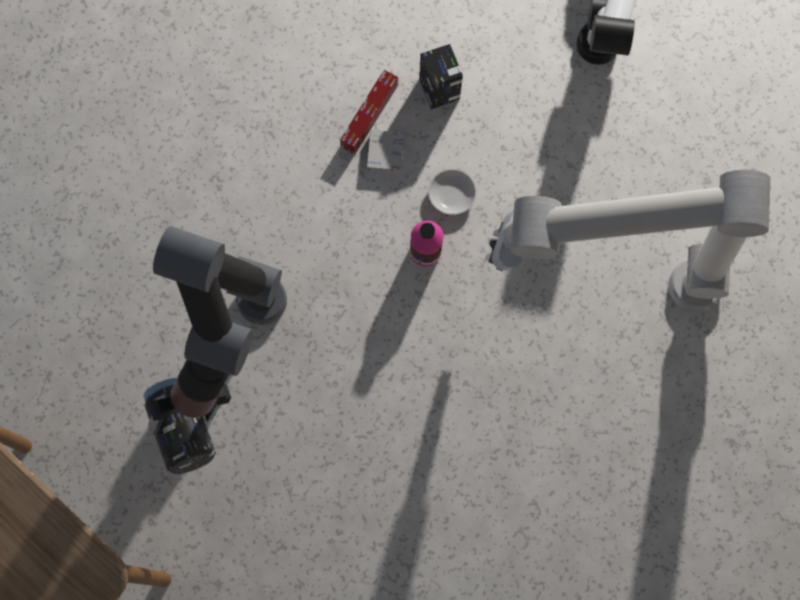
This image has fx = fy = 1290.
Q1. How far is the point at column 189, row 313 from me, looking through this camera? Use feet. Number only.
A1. 6.3

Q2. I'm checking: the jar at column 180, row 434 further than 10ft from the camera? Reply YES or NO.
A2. NO.

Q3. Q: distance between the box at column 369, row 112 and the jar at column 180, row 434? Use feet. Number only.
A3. 2.7

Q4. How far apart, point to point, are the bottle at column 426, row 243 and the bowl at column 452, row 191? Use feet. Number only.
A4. 0.6

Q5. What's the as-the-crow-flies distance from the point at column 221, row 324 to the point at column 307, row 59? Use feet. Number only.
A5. 3.1

